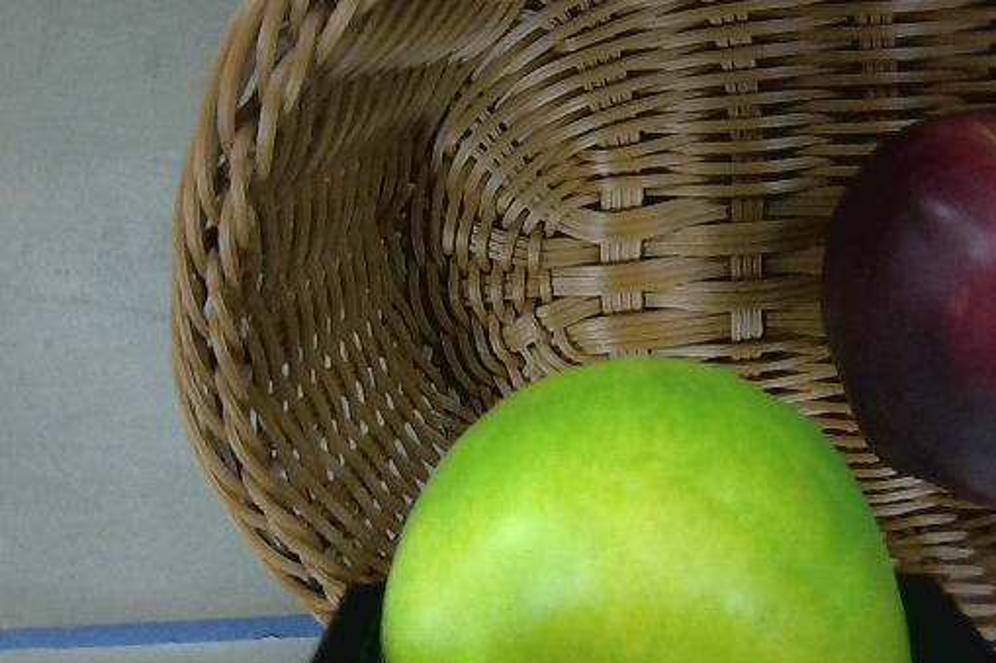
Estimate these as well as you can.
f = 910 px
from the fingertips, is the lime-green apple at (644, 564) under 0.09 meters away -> yep
